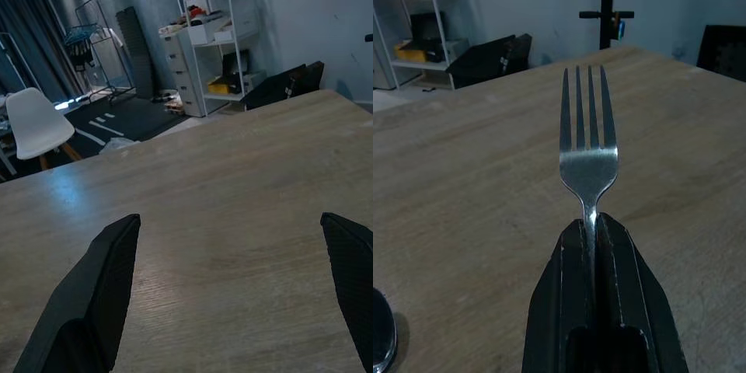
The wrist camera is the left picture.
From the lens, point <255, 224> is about 35 centimeters away.
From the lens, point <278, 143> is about 49 centimeters away.
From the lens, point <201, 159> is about 53 centimeters away.
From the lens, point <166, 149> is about 61 centimeters away.
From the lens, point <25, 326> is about 33 centimeters away.
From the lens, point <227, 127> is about 61 centimeters away.
